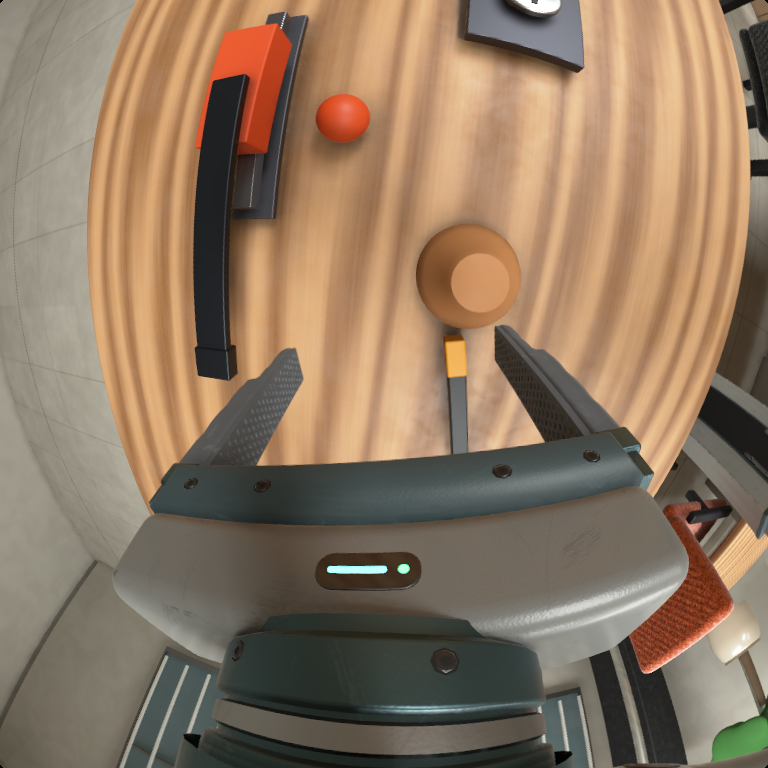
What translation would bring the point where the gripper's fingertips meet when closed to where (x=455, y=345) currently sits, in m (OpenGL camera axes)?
(0.065, 0.019, -0.116)

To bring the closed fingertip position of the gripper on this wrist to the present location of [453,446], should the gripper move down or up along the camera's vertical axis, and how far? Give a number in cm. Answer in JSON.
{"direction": "down", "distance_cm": 9.4}

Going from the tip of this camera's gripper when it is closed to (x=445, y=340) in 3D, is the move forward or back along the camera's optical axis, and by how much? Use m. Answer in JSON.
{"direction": "forward", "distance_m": 0.120}

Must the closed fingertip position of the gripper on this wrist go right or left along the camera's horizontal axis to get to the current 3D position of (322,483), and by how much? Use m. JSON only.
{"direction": "left", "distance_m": 0.022}

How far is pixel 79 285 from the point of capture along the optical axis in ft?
3.75

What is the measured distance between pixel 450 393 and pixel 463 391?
0.01 m

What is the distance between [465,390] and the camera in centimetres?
34.4

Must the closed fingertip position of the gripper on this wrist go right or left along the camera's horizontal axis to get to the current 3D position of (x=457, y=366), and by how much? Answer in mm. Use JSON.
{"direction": "right", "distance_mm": 69}

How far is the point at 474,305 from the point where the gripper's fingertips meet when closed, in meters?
0.11

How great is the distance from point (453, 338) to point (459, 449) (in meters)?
0.14

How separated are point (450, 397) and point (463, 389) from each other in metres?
0.02

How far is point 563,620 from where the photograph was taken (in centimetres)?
3.7

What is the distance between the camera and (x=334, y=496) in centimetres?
7.0

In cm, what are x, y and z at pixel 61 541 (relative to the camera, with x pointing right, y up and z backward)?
(-366.7, -179.1, -206.9)

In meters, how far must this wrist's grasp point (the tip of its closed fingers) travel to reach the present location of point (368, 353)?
0.15

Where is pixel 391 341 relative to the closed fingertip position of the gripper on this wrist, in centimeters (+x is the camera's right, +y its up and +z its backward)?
(0.1, 2.6, -14.3)

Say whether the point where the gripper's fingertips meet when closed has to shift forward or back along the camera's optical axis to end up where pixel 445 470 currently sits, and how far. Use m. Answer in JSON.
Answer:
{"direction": "back", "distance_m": 0.134}

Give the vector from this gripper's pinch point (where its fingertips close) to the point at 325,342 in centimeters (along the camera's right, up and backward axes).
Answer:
(-7.2, 2.6, -14.9)

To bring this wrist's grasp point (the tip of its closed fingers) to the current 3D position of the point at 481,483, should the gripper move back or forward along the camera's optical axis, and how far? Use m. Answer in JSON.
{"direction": "back", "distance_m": 0.139}

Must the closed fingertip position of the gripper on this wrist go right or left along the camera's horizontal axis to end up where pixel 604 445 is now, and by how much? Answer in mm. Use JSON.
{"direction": "right", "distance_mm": 49}
